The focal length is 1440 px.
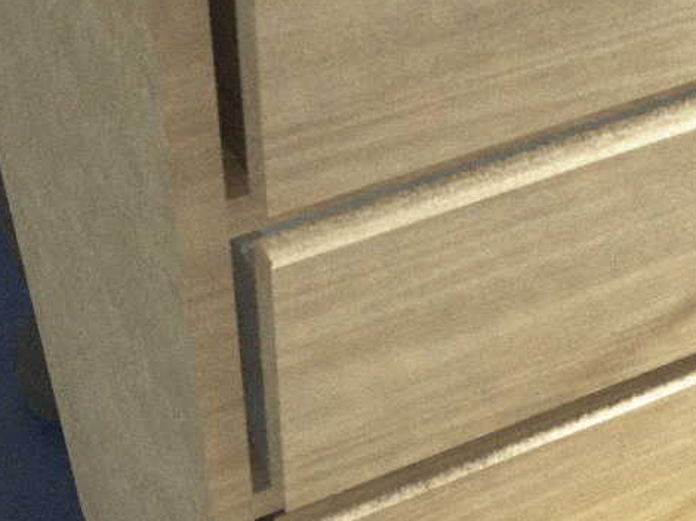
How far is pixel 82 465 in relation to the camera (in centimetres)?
80.6

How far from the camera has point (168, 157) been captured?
0.343 meters

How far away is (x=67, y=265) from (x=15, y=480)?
0.384 meters

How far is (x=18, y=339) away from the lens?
3.171ft

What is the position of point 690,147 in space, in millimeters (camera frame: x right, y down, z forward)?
(97, -32, 410)

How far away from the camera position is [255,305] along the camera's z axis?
40.2 centimetres

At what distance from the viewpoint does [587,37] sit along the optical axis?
14.22 inches

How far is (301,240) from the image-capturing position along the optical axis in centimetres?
37.2

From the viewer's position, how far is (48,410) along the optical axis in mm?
947

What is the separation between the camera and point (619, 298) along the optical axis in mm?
444

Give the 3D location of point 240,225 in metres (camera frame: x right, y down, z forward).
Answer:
(-0.027, -0.009, 0.368)

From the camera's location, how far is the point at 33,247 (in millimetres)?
681

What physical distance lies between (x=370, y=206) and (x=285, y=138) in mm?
50

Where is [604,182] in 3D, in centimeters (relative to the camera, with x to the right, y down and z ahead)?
(7.2, -2.2, 40.3)
